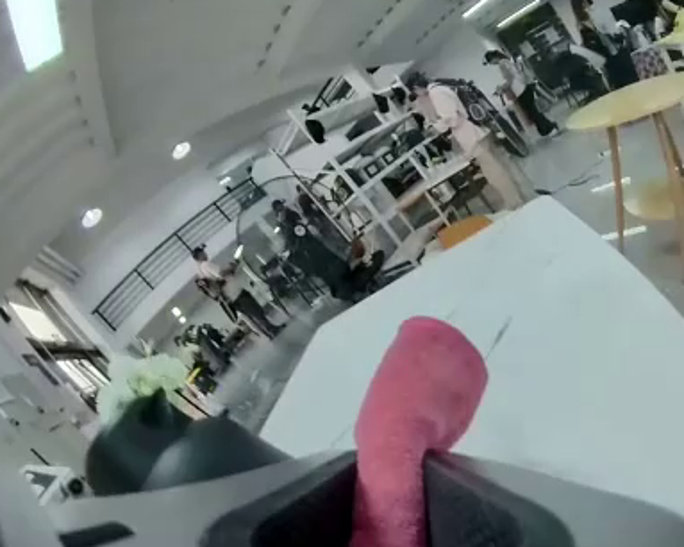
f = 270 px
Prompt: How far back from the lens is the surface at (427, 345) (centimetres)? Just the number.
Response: 10.8

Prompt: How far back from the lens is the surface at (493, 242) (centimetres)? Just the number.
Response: 46.2

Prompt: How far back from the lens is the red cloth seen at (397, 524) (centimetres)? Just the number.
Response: 6.6

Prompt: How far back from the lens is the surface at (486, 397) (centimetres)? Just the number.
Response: 22.0

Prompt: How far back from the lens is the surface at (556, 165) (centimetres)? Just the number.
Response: 238.0

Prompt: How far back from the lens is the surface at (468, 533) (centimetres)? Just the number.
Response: 5.4

